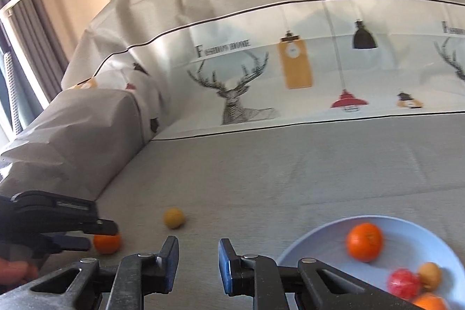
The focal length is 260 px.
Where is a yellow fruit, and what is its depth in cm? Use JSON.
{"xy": [174, 217], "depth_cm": 34.1}
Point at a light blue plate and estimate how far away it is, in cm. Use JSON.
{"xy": [316, 238], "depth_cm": 23.4}
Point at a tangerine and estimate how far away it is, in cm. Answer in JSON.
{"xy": [364, 241], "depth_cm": 20.3}
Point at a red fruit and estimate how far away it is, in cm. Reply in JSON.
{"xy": [403, 284], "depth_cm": 15.6}
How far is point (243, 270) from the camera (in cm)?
9.9
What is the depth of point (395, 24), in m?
0.372
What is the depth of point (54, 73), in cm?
88.3
